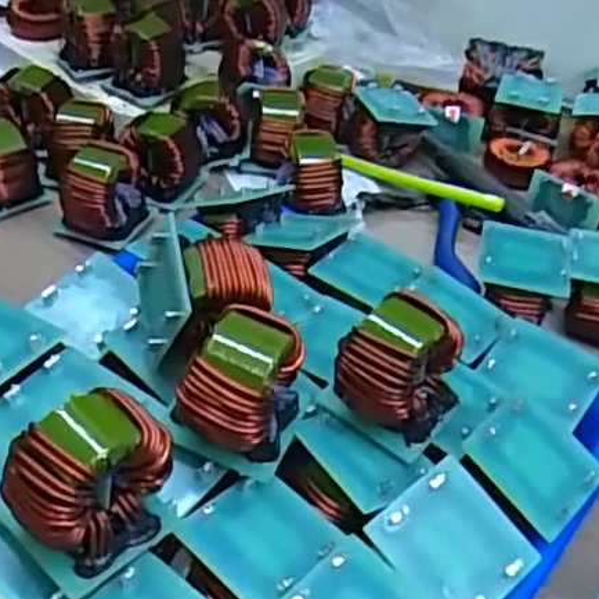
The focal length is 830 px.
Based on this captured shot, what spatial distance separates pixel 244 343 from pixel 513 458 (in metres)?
0.114

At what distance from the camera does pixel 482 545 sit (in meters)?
0.294

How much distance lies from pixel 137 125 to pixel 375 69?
21.3cm

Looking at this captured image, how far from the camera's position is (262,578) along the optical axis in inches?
10.90

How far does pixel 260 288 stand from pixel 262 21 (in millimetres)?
348

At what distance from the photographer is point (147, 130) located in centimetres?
49.9

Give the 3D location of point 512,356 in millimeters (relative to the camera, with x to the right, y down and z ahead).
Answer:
(95, 25, 371)

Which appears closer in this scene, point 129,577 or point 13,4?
point 129,577

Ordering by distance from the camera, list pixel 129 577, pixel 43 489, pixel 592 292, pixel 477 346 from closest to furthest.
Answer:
pixel 43 489, pixel 129 577, pixel 477 346, pixel 592 292

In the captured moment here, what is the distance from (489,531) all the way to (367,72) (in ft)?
1.383

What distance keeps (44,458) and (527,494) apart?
0.177 metres

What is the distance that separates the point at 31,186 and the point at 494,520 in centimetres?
34.1

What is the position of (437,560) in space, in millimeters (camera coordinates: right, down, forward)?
(48, 90, 289)

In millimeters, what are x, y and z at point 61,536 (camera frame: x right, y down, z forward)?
(-71, 70, 247)

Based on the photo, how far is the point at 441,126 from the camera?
0.592 meters

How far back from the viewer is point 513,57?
0.658 m

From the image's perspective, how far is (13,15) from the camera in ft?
2.066

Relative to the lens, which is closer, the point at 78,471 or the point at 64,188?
the point at 78,471

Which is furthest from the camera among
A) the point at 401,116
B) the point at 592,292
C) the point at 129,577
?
the point at 401,116

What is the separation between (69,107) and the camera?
1.689 ft

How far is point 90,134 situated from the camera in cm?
50.4

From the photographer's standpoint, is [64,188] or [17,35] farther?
[17,35]

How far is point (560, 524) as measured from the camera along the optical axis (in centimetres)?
31.2
